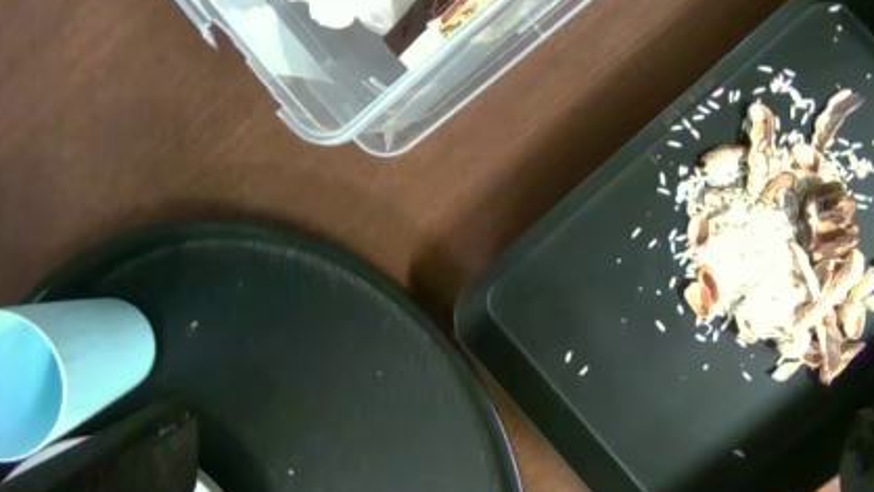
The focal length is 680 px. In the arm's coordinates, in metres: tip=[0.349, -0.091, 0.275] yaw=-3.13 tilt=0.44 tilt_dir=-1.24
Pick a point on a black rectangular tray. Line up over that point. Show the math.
Black rectangular tray: pixel (699, 444)
Where the gripper would land: (591, 248)
Offset right in the picture ≈ 0.060 m
Offset up in the picture ≈ -0.106 m
Picture right, in the arm's axes = (cos(yaw), sin(yaw)) = (cos(-3.13), sin(-3.13)) = (-1.000, -0.012)
Picture up, in the arm's axes = (-sin(yaw), cos(yaw)) = (0.012, -1.000)
Move = offset right × picture right + offset up × picture up = 0.060 × (-1.000, -0.012) + (-0.106) × (0.012, -1.000) = (-0.061, 0.105) m
Target = tip + move = (0.349, -0.091) + (-0.061, 0.105) = (0.288, 0.014) m
Distance to move = √((-0.061)² + 0.105²) = 0.121 m
Already lined up (within 0.02 m)? 0.121 ≥ 0.02, so no
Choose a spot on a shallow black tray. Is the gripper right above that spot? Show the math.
Shallow black tray: pixel (356, 453)
Where the gripper would land: (591, 248)
Offset right in the picture ≈ -0.135 m
Offset up in the picture ≈ -0.123 m
Picture right, in the arm's axes = (cos(yaw), sin(yaw)) = (cos(-3.13), sin(-3.13)) = (-1.000, -0.012)
Picture up, in the arm's axes = (-sin(yaw), cos(yaw)) = (0.012, -1.000)
Move = offset right × picture right + offset up × picture up = -0.135 × (-1.000, -0.012) + (-0.123) × (0.012, -1.000) = (0.134, 0.125) m
Target = tip + move = (0.349, -0.091) + (0.134, 0.125) = (0.483, 0.034) m
Distance to move = √(0.134² + 0.125²) = 0.183 m
Lined up (within 0.02 m)? 0.183 ≥ 0.02, so no
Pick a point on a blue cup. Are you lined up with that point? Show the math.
Blue cup: pixel (34, 363)
Where the gripper would land: (591, 248)
Offset right in the picture ≈ -0.302 m
Offset up in the picture ≈ -0.066 m
Picture right, in the arm's axes = (cos(yaw), sin(yaw)) = (cos(-3.13), sin(-3.13)) = (-1.000, -0.012)
Picture up, in the arm's axes = (-sin(yaw), cos(yaw)) = (0.012, -1.000)
Move = offset right × picture right + offset up × picture up = -0.302 × (-1.000, -0.012) + (-0.066) × (0.012, -1.000) = (0.301, 0.070) m
Target = tip + move = (0.349, -0.091) + (0.301, 0.070) = (0.650, -0.021) m
Distance to move = √(0.301² + 0.070²) = 0.309 m
Lined up (within 0.02 m)? 0.309 ≥ 0.02, so no
